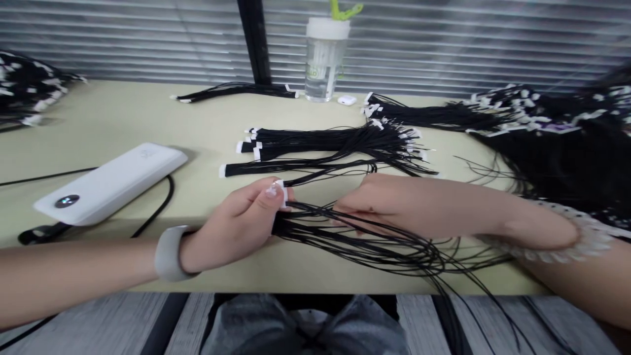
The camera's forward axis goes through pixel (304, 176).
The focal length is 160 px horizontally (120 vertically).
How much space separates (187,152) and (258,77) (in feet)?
1.230

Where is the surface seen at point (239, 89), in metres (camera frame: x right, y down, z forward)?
(-0.178, -0.317, 0.445)

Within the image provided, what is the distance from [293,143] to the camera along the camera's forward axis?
299 mm

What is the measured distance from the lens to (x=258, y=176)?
247 millimetres

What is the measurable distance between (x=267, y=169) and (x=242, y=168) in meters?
0.039

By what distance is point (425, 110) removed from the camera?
1.276ft

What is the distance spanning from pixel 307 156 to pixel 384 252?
20.5 cm

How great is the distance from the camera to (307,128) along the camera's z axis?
0.359 meters

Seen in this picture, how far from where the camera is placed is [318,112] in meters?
0.409

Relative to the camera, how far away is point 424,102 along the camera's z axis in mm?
477

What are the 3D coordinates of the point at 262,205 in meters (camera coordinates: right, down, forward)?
(-0.034, 0.032, 0.131)

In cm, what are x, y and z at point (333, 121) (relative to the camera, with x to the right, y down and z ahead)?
(6.8, -17.1, 38.1)

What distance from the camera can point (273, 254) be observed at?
0.174 meters

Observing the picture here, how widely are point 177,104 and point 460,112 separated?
2.211 feet

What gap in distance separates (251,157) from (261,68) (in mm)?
394

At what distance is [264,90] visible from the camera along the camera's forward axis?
459 millimetres

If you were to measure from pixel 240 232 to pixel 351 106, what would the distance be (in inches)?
18.25

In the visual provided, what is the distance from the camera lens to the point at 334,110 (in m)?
0.418
